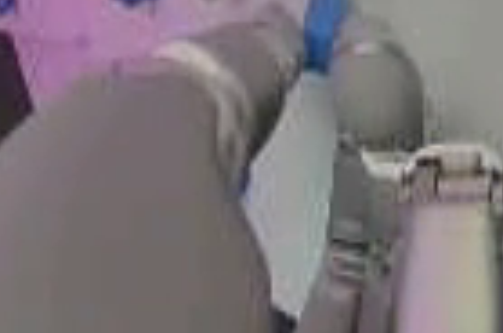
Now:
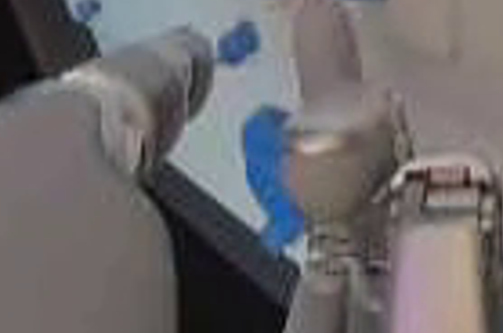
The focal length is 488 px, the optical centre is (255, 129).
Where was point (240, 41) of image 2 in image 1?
out of view
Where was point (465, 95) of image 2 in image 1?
out of view
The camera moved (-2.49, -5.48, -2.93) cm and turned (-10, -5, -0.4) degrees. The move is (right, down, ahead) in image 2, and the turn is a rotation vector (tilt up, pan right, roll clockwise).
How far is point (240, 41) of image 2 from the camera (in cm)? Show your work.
In image 1: out of view, so can't triangulate
Depth by eye: about 22.1 cm
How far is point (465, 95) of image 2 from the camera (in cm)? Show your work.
In image 1: out of view, so can't triangulate
Depth by eye: about 15.0 cm
